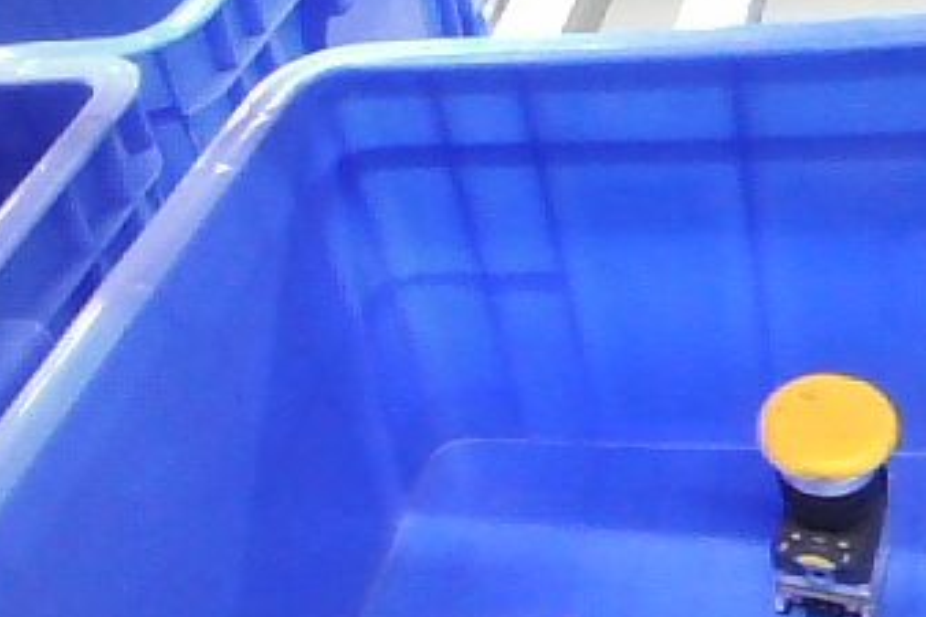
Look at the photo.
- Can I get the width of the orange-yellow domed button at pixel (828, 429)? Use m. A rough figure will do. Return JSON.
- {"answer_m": 0.04}
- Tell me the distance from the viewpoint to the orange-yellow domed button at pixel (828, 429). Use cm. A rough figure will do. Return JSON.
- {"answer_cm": 36}
